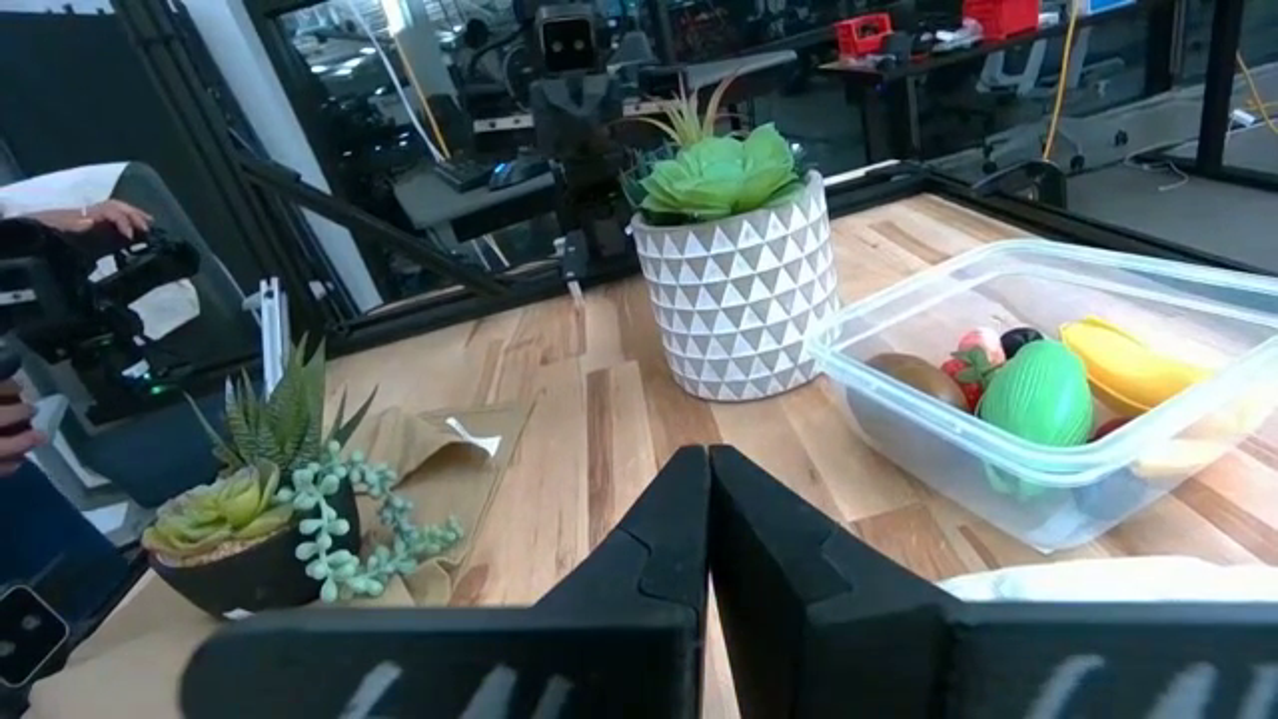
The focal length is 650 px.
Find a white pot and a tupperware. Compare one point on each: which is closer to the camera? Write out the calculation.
White pot: at (739, 270), depth ~ 39.3 cm
Tupperware: at (1053, 492), depth ~ 23.9 cm
Depths: 23.9 < 39.3
Answer: tupperware
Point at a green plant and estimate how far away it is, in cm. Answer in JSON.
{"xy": [228, 510], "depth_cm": 32.5}
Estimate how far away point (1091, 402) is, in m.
0.30
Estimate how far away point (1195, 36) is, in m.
3.17
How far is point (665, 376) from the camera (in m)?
0.50
